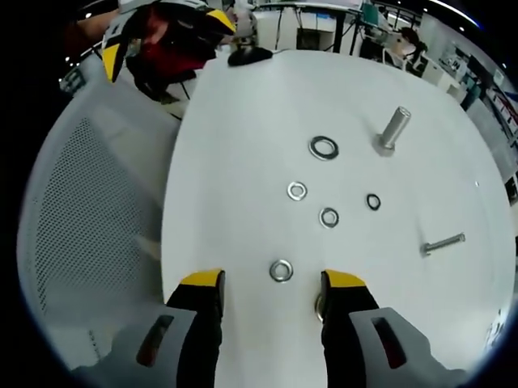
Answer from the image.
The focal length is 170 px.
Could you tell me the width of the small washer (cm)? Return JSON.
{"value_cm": 1.9}
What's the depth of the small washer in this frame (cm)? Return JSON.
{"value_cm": 13.0}
